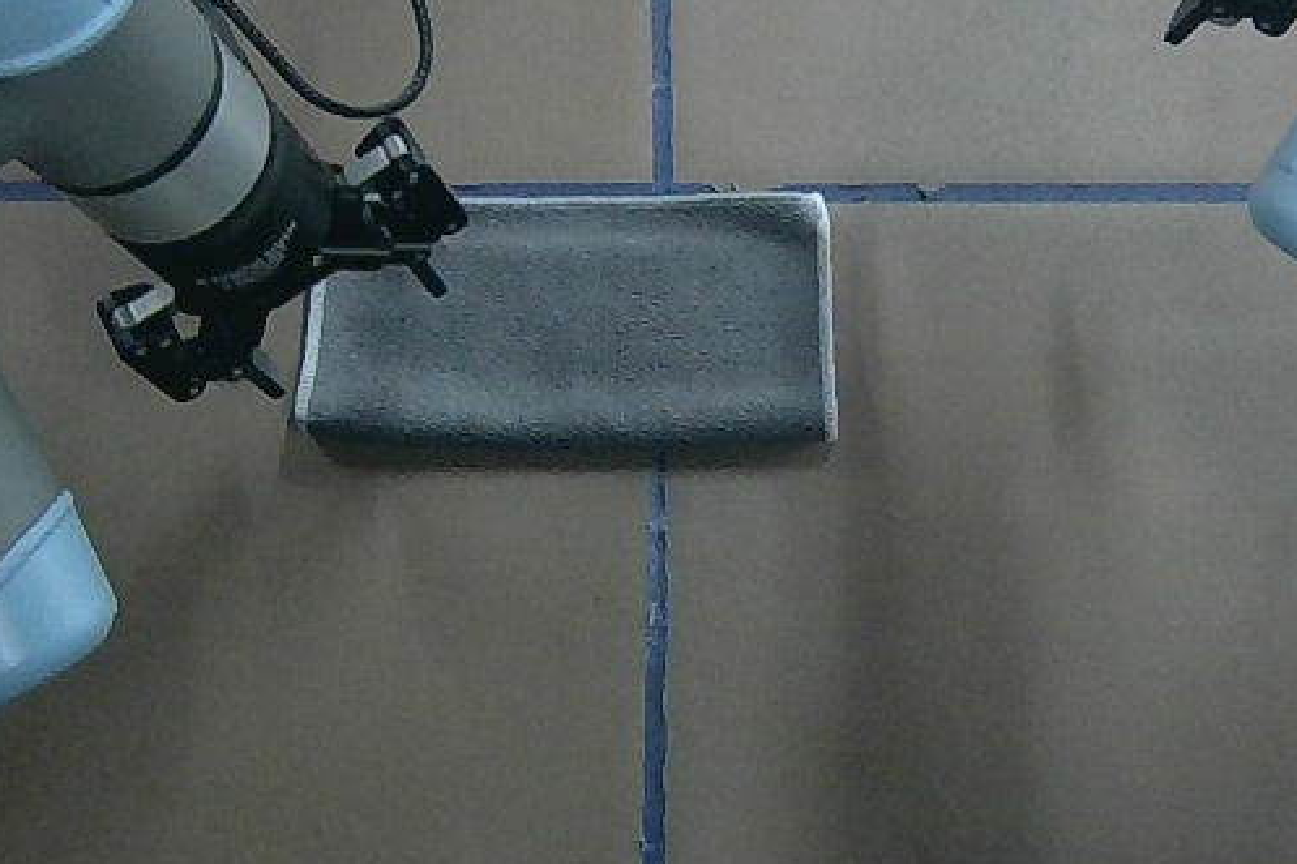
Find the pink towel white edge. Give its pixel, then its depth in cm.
(570, 317), 86.2 cm
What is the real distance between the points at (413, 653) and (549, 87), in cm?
29.6
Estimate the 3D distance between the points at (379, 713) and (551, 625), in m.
0.09
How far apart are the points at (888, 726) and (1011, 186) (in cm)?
27.6
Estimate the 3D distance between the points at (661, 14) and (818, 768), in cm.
39.0
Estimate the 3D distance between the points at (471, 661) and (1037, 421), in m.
0.28
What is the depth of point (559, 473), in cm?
84.9
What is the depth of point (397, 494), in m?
0.85
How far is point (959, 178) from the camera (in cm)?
89.8
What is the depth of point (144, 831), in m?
0.79
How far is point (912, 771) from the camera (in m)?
0.80
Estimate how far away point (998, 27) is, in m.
0.93
